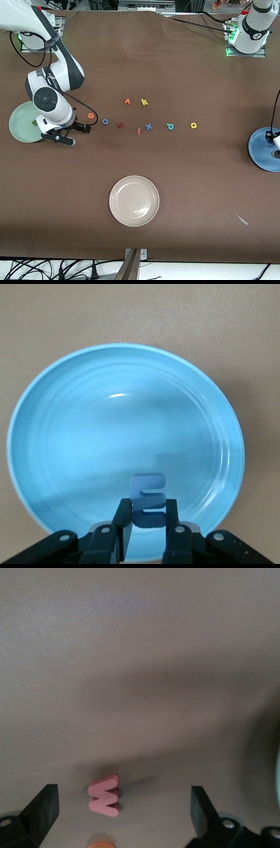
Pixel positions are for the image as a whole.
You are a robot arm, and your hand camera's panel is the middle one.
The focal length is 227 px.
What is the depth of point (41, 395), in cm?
18.2
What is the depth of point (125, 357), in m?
0.173
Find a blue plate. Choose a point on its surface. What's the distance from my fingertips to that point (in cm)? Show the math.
Where the fingertips would meet: at (148, 512), depth ≈ 16.4 cm
Blue plate: at (84, 418), depth ≈ 19.7 cm
Forward = object depth - fingertip depth = 19.7 - 16.4 = 3.3 cm
Right of the fingertips ≈ -5.7 cm
Down from the fingertips ≈ -6.9 cm
Distance = √(forward² + right² + down²) = √(3.3² + (-5.7)² + (-6.9)²) = 9.5 cm
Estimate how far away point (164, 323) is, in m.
0.184
